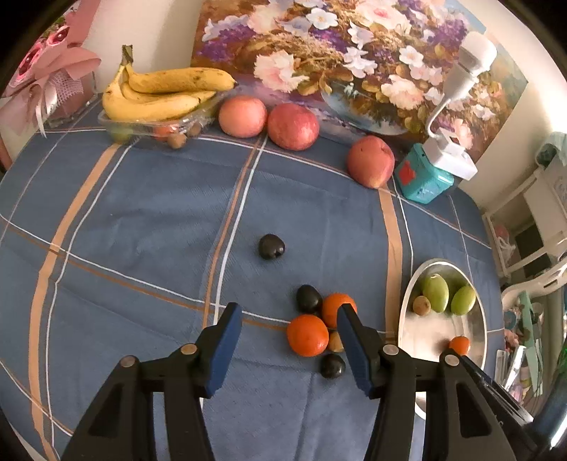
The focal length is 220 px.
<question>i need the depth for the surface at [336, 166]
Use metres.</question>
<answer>About 0.308 m</answer>
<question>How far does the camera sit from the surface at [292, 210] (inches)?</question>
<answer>About 9.8 in</answer>
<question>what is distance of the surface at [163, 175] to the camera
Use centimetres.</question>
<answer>About 22.5 cm</answer>
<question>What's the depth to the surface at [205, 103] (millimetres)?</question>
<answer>About 228 mm</answer>
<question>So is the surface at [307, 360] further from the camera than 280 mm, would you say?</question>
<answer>No</answer>
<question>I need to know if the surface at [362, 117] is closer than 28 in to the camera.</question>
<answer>Yes</answer>
